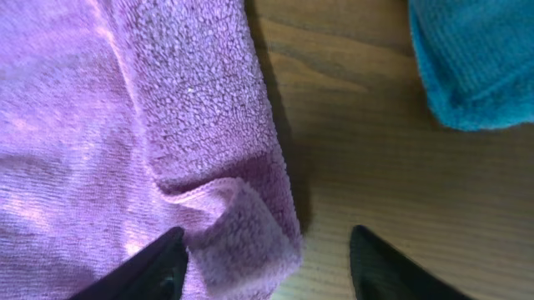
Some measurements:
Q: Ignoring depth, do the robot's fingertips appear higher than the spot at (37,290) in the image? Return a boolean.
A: true
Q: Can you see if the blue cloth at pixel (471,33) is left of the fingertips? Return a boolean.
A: false
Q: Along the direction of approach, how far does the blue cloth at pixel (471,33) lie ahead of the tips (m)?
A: 0.039 meters
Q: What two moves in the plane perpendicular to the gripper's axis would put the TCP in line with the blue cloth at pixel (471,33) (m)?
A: 0.078 meters right; 0.069 meters up
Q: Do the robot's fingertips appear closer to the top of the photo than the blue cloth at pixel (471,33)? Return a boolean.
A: false
